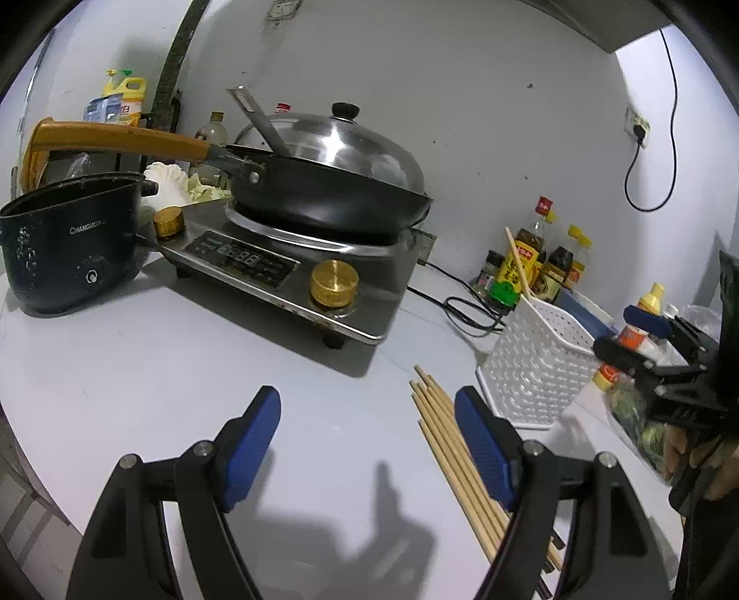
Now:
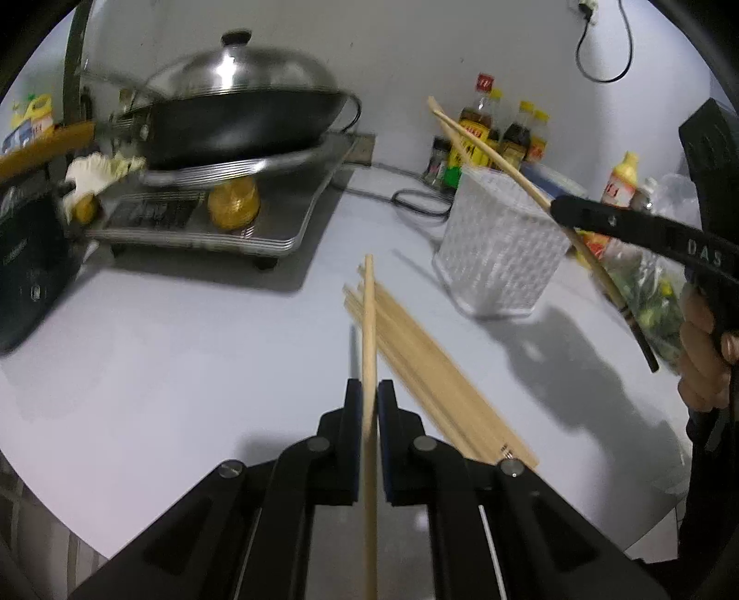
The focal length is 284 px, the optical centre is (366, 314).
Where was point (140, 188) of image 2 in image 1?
[228, 225]
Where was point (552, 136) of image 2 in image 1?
[591, 261]
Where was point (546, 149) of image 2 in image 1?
[583, 272]
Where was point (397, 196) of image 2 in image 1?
[449, 302]
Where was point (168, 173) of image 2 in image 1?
[256, 221]
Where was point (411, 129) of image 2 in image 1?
[468, 237]
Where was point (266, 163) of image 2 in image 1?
[353, 248]
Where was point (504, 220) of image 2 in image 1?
[549, 350]
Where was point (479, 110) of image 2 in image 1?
[534, 231]
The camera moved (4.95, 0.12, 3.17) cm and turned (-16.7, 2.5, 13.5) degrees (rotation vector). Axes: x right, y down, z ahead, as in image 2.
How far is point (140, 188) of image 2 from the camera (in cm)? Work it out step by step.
Match in image 1: (228, 225)
Lens distortion: too large to triangulate
Depth: about 22.4 cm
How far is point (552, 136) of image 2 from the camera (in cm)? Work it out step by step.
Match in image 1: (591, 261)
Lens distortion: too large to triangulate
Depth: about 46.0 cm
